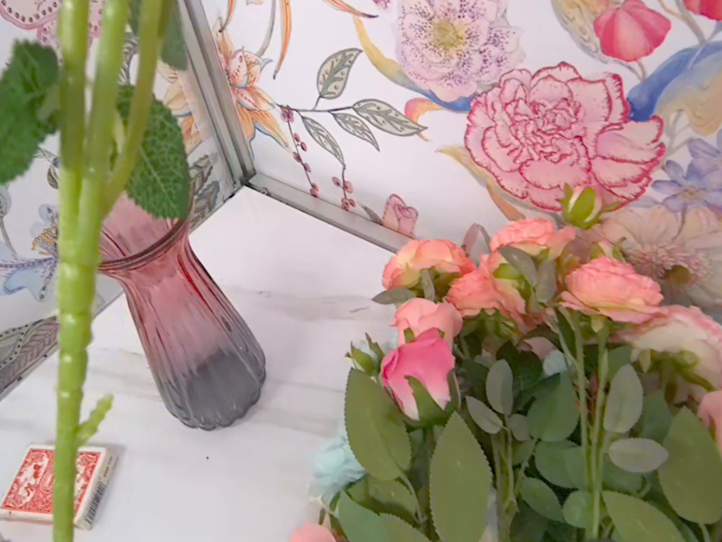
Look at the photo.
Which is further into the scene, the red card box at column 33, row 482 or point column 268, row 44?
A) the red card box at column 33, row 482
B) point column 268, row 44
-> B) point column 268, row 44
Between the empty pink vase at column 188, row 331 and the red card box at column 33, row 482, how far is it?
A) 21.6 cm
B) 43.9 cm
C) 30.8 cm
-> A) 21.6 cm
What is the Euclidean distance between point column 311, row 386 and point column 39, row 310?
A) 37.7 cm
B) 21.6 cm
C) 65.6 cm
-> A) 37.7 cm
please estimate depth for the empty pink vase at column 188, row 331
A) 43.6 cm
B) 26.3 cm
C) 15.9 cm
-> A) 43.6 cm
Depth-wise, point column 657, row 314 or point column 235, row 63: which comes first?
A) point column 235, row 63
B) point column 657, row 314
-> B) point column 657, row 314
